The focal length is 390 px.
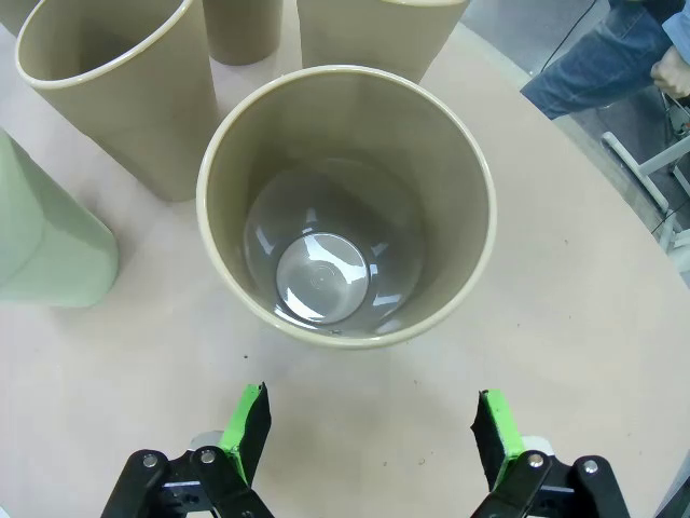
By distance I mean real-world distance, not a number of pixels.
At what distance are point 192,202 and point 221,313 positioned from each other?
0.272ft

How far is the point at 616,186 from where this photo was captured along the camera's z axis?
141.7cm

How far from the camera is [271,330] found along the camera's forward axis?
0.250 meters

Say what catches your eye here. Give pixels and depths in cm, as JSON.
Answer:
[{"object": "green cup", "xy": [43, 237], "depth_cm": 14.2}]

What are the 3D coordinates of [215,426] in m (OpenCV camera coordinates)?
(-0.087, 0.103, 0.235)

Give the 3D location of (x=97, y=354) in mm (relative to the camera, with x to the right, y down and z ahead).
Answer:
(-176, 59, 232)

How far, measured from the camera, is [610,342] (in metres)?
0.280

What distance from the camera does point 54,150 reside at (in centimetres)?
25.0

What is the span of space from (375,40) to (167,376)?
0.235 metres

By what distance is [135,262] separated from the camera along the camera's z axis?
246 mm

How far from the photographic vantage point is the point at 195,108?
0.167m

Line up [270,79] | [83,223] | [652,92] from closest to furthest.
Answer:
[83,223] → [270,79] → [652,92]

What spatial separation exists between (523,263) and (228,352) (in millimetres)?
229

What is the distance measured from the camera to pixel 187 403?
235 mm

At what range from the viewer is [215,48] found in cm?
25.8

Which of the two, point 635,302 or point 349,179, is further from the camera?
point 635,302

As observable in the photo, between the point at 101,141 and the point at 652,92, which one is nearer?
the point at 101,141

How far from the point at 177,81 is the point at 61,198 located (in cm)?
9.1
